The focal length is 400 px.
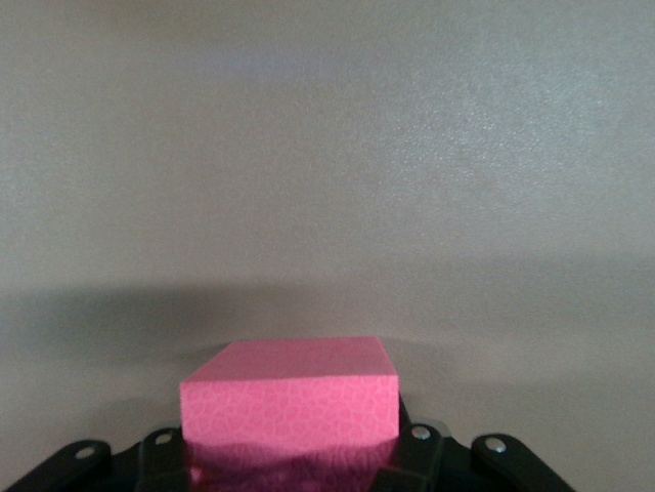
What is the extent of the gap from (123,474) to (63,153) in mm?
128

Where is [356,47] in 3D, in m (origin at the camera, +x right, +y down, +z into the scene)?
(0.011, -0.080, 0.158)

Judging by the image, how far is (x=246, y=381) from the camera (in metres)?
0.105

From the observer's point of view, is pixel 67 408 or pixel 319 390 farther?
pixel 67 408

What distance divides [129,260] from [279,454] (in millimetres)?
104

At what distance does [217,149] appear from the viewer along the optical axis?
0.161 m

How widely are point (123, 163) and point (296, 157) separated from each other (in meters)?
0.072

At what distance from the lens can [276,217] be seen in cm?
16.3

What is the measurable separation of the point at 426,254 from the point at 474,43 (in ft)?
0.284

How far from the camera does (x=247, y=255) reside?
0.164m

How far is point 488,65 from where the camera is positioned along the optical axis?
6.21 inches

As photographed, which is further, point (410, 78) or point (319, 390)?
point (410, 78)

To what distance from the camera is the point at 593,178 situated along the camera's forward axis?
16.0 centimetres

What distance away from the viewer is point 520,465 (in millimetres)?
96

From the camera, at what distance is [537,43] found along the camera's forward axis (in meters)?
0.157

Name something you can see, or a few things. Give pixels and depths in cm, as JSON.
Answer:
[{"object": "red block", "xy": [290, 405], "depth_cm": 10.7}]

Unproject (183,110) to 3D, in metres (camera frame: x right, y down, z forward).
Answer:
(-0.060, -0.056, 0.161)
